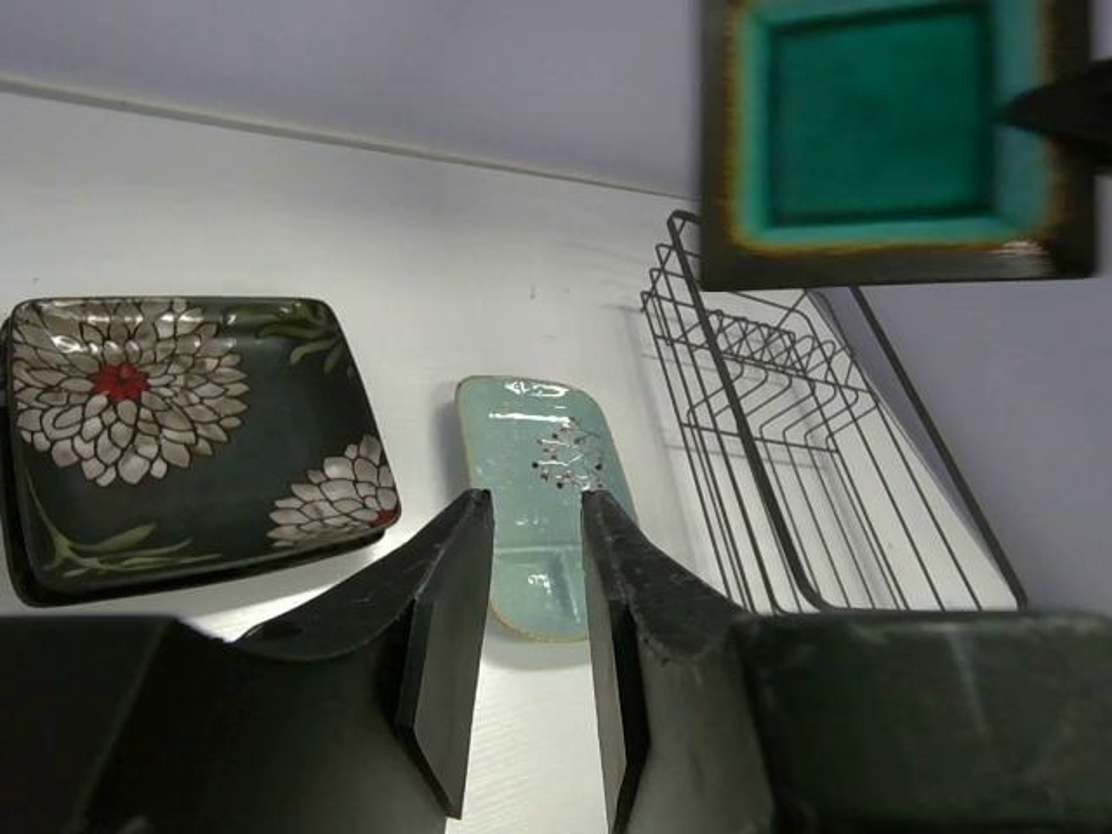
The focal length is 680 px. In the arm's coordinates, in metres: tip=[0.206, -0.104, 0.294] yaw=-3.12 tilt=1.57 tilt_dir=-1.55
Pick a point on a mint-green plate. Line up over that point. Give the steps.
Mint-green plate: at (539, 443)
Where the gripper would land: (314, 772)
Offset right in the picture ≈ 0.119 m
Offset up in the picture ≈ 0.248 m
Picture right, in the arm's axes = (cos(yaw), sin(yaw)) = (cos(-3.12), sin(-3.12)) = (-1.000, -0.022)
Picture up, in the arm's axes = (-sin(yaw), cos(yaw)) = (0.022, -1.000)
Move = offset right * picture right + offset up * picture up = 0.119 * (-1.000, -0.022) + 0.248 * (0.022, -1.000) = (-0.114, -0.251) m
Target = tip + move = (0.206, -0.104) + (-0.114, -0.251) = (0.092, -0.355) m
Distance to move = sqrt((-0.114)^2 + (-0.251)^2) = 0.276 m
Lined up before the move (within 0.02 m)? 0.276 >= 0.02, so no
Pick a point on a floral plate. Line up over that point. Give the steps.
Floral plate: at (191, 443)
Where the gripper would land: (314, 772)
Offset right in the picture ≈ -0.110 m
Offset up in the picture ≈ 0.164 m
Picture right, in the arm's axes = (cos(yaw), sin(yaw)) = (cos(-3.12), sin(-3.12)) = (-1.000, -0.022)
Picture up, in the arm's axes = (-sin(yaw), cos(yaw)) = (0.022, -1.000)
Move = offset right * picture right + offset up * picture up = -0.110 * (-1.000, -0.022) + 0.164 * (0.022, -1.000) = (0.114, -0.162) m
Target = tip + move = (0.206, -0.104) + (0.114, -0.162) = (0.320, -0.266) m
Distance to move = sqrt(0.114^2 + (-0.162)^2) = 0.198 m
Lined up before the move (within 0.02 m)? 0.198 >= 0.02, so no
